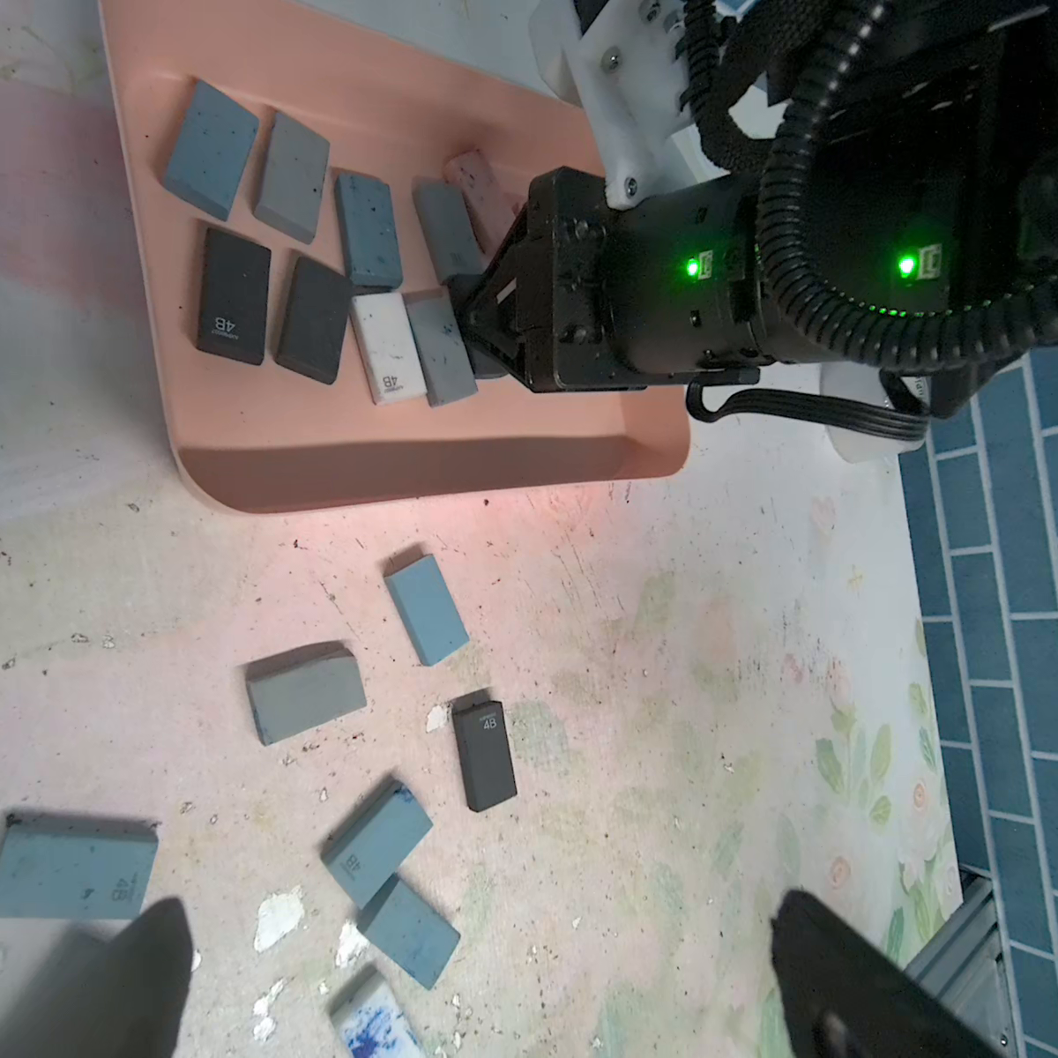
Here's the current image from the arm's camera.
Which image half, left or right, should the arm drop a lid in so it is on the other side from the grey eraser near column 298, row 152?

right

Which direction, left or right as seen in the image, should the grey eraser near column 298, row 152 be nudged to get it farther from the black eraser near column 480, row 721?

left

